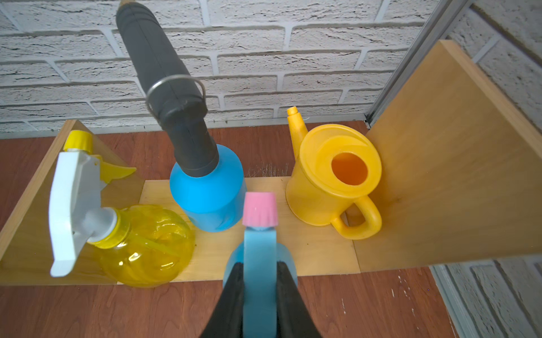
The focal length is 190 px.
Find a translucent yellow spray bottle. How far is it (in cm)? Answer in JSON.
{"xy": [142, 237], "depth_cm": 19.5}
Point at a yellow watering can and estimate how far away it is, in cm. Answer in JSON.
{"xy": [320, 196], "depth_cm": 22.1}
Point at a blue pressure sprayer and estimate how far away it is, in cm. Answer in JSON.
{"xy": [207, 187], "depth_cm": 20.9}
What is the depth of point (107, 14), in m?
0.313
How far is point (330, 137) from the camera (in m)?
0.230
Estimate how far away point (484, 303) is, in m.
0.315
